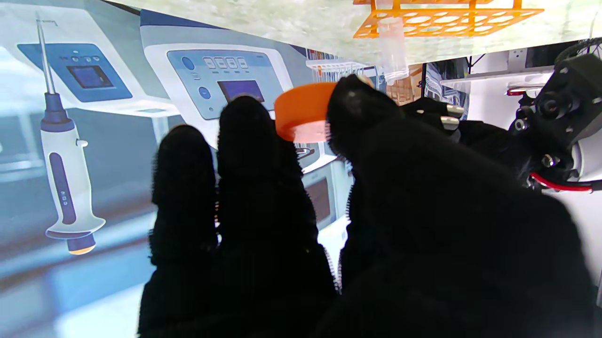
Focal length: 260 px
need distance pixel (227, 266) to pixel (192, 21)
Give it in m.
about 0.659 metres
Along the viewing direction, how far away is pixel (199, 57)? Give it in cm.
about 59.8 centimetres
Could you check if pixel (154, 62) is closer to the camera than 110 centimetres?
yes
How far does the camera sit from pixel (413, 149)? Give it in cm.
about 6.0 centimetres
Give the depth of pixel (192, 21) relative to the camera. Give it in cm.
about 58.3 centimetres
